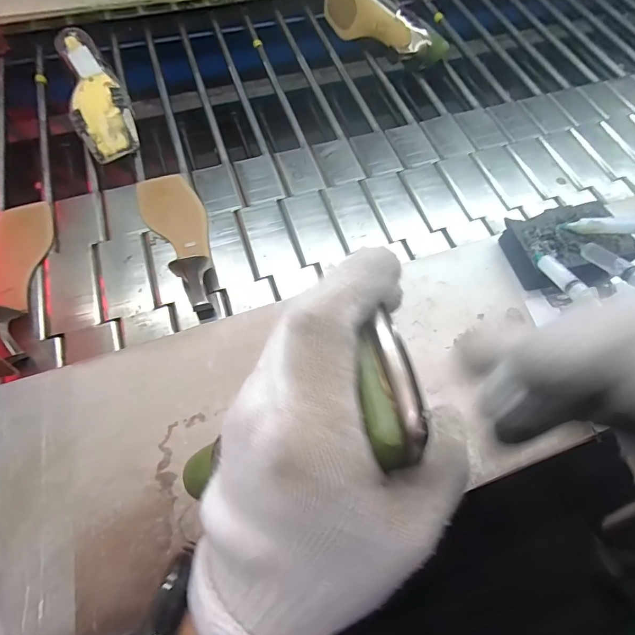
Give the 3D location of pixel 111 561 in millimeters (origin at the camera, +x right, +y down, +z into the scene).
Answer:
(-166, 200, 309)

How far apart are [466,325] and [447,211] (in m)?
0.233

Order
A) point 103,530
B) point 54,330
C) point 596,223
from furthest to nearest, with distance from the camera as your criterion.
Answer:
point 54,330, point 596,223, point 103,530

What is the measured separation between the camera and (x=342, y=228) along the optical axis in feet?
1.811

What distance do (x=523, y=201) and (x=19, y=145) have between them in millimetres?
880

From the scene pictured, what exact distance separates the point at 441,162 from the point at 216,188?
0.353m

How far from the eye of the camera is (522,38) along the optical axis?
2.643 ft

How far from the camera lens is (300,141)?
2.130 feet

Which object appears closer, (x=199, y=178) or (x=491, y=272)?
(x=491, y=272)

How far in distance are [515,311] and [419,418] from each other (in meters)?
0.345

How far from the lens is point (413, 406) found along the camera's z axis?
13.1cm

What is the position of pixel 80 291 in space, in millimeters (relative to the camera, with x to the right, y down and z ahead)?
(-296, -30, 511)

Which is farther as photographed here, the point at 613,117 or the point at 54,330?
the point at 613,117

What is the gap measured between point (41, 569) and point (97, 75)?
25.35 inches

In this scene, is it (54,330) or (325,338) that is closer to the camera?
(325,338)

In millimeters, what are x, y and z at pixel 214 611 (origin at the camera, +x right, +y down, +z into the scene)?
(-38, 109, 136)

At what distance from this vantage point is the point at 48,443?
360mm

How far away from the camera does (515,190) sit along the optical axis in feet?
1.930

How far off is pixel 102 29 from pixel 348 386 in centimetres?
95.2

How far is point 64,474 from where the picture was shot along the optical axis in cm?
34.6

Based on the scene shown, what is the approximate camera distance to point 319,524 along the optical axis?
0.411 ft

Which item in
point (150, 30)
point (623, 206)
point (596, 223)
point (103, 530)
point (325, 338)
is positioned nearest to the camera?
point (325, 338)

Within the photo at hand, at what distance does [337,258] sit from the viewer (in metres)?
0.527
